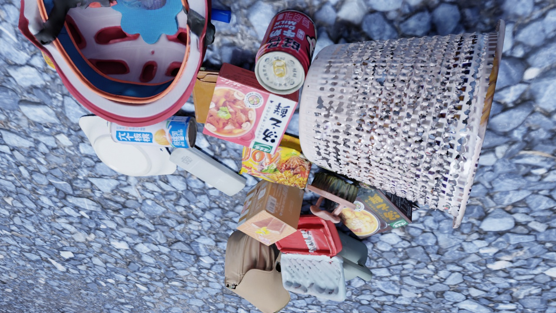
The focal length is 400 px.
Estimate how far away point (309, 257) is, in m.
0.74
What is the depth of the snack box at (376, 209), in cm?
73.0
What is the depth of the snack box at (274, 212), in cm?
75.4
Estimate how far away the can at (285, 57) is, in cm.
49.3
